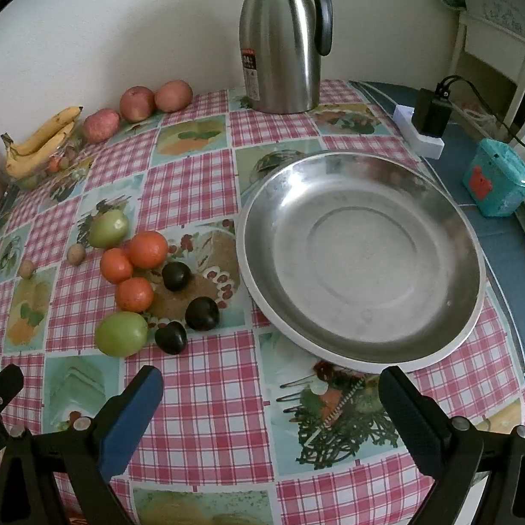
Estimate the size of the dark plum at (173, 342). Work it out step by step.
Real size ≈ 2.5 cm
Opposite edges: (164, 325), (179, 353)
Size in the image = √((179 - 164)² + (353 - 325)²) = 32 px
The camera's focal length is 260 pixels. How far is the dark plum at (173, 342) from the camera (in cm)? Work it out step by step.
Depth = focal length × real size / size in the image = 260 × 2.5 / 32 = 20.3 cm
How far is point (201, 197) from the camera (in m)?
0.27
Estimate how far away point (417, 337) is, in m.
0.19
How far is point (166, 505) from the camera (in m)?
0.14
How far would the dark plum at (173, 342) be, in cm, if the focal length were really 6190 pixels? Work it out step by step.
Depth = focal length × real size / size in the image = 6190 × 2.5 / 32 = 483.6 cm
